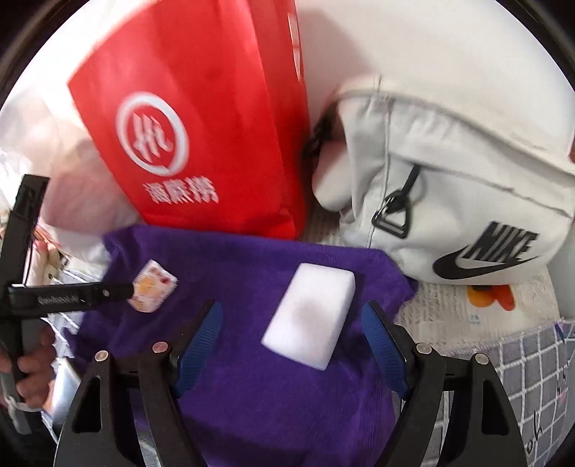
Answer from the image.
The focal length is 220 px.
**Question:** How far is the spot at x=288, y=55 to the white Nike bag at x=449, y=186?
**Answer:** 6.4 inches

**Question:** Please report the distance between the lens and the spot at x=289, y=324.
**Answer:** 6.4 inches

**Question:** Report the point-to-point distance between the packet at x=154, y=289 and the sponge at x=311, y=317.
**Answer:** 7.6 inches

